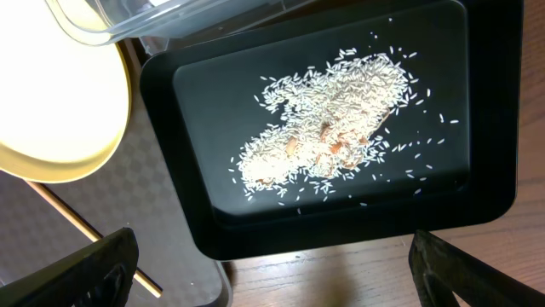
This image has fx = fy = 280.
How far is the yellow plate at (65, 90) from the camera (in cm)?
26.5
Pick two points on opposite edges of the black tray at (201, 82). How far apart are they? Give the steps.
Physical span ≈ 27.9 cm
Opposite edges: (163, 151), (518, 98)
Span in the image = sqrt((518 - 163)^2 + (151 - 98)^2) = 359 px
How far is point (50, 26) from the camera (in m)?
0.239
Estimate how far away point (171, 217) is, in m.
0.290
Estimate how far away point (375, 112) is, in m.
0.238
